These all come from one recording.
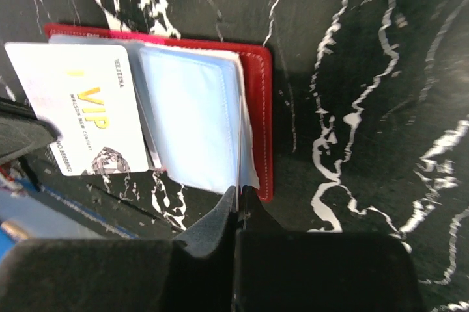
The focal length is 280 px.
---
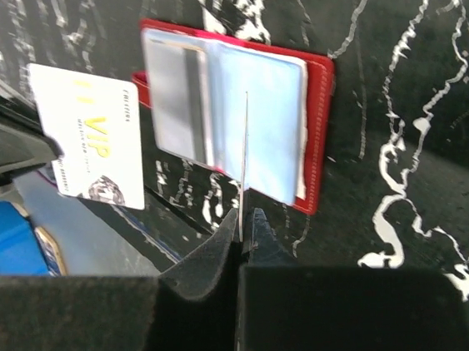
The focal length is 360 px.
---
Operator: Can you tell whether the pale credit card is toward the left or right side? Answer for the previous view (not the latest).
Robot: left
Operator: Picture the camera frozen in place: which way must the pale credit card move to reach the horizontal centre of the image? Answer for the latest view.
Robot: right
